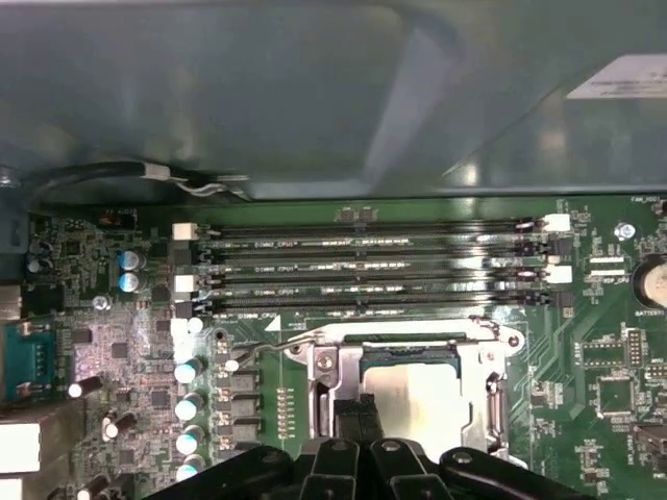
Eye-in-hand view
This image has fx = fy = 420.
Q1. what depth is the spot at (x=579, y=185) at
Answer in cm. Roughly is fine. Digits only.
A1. 17

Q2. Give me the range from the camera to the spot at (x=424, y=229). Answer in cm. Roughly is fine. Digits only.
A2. 18

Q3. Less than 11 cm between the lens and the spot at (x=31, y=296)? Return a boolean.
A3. False

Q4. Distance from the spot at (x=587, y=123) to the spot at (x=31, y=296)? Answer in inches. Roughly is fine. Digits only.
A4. 7

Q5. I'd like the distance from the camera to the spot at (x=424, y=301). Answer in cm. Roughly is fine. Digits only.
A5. 18

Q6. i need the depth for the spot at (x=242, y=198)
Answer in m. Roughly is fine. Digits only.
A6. 0.18

